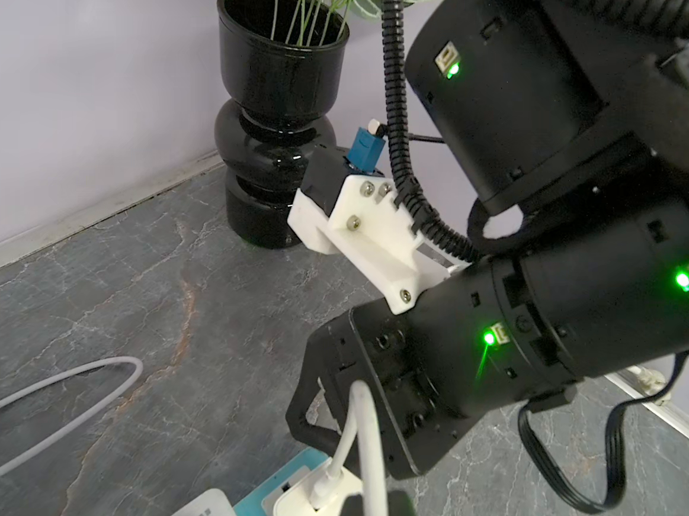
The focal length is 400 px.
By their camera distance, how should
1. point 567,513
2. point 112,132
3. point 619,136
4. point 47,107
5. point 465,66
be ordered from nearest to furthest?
1. point 619,136
2. point 465,66
3. point 567,513
4. point 47,107
5. point 112,132

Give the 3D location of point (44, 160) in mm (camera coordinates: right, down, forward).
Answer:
(-256, -76, 362)

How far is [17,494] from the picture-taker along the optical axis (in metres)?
0.238

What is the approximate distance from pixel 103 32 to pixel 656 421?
0.587 metres

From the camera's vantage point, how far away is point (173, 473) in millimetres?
259

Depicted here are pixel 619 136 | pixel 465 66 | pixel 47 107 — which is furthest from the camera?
pixel 47 107

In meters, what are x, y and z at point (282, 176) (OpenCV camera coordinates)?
(-0.051, -0.062, 0.340)

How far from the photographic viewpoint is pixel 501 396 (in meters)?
0.130

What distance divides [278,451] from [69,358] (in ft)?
0.545

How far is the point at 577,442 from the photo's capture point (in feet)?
1.068

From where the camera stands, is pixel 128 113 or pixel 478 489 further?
pixel 128 113

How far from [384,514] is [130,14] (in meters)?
0.415

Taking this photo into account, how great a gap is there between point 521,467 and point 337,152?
0.910 feet

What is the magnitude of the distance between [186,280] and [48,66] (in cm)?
18.3

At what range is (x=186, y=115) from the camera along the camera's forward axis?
45.0 cm

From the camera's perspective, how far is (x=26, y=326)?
1.004 ft

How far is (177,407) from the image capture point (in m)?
0.287

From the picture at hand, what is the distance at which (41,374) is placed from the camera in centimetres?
28.5

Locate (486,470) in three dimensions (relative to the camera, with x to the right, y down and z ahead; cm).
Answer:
(11.2, 15.7, 29.6)

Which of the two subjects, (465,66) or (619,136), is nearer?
(619,136)

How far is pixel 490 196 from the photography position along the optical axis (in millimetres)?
116

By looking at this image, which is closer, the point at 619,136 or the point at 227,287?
the point at 619,136

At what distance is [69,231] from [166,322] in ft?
0.418
